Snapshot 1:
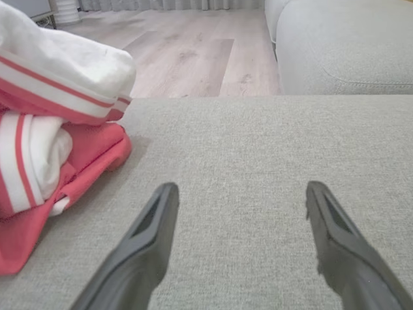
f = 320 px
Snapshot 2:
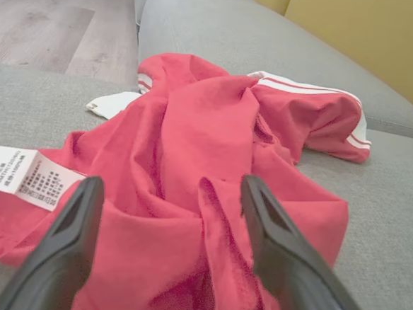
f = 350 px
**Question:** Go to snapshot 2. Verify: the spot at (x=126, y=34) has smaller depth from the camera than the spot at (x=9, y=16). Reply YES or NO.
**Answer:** NO

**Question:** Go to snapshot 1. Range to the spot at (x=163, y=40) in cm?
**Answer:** Around 232.3 centimeters.

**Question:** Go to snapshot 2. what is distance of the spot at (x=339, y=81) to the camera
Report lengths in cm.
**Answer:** It's 71.0 centimeters away.

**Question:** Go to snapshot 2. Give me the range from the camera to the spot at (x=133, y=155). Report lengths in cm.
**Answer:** Approximately 18.6 centimeters.

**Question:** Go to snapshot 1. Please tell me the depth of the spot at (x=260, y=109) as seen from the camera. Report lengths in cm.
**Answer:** I'd estimate 36.8 centimeters.

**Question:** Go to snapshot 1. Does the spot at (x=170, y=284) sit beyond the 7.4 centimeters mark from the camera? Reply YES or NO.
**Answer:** YES

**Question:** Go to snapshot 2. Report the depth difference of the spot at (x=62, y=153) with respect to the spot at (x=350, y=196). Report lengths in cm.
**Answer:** Depth difference is -7.2 centimeters.

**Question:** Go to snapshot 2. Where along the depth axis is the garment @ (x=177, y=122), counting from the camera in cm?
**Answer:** Roughly 21.0 centimeters.

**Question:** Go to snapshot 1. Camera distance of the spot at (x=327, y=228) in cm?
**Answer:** Close to 8.1 centimeters.

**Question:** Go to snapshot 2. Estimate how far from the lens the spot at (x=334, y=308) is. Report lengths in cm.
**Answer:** Estimated at 6.8 centimeters.

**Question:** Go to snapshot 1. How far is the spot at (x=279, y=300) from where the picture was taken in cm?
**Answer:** The depth is 16.3 centimeters.

